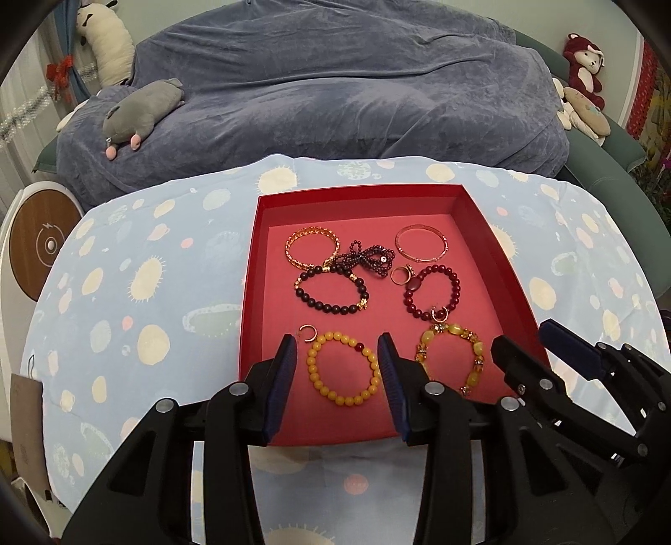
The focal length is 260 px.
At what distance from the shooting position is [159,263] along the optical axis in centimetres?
27.9

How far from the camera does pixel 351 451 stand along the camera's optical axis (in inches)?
6.59

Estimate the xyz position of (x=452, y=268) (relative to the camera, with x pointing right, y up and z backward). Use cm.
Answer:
(12.8, 0.5, -26.3)

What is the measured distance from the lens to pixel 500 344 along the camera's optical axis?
4.53 inches

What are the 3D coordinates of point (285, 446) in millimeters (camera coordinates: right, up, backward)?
(-41, -139, -169)

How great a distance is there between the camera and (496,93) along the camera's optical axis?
0.74 m

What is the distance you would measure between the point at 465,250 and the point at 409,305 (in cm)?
10.7

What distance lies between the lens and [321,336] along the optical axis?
219mm

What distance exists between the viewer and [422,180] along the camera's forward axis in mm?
358

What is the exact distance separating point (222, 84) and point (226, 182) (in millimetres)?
933

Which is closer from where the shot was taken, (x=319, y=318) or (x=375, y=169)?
(x=319, y=318)

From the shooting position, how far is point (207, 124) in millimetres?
676

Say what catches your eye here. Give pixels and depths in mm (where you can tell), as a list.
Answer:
- yellow bracelet (344, 369)
- red tray (479, 245): 255 mm
- spotted cloth (125, 273): 271 mm

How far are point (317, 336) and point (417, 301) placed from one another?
0.10 meters

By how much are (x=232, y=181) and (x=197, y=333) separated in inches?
9.90

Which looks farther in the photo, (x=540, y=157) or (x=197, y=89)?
(x=197, y=89)

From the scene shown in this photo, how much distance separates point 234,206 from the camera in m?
0.33
